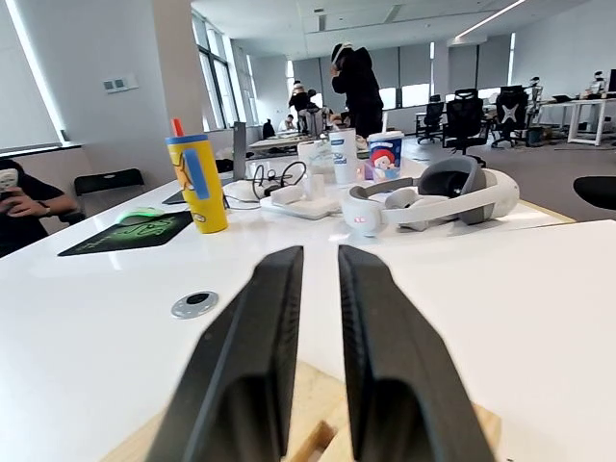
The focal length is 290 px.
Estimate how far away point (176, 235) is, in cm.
67.3
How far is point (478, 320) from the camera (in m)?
0.29
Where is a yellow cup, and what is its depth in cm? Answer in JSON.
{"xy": [191, 153], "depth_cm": 58.4}
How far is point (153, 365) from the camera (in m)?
0.28
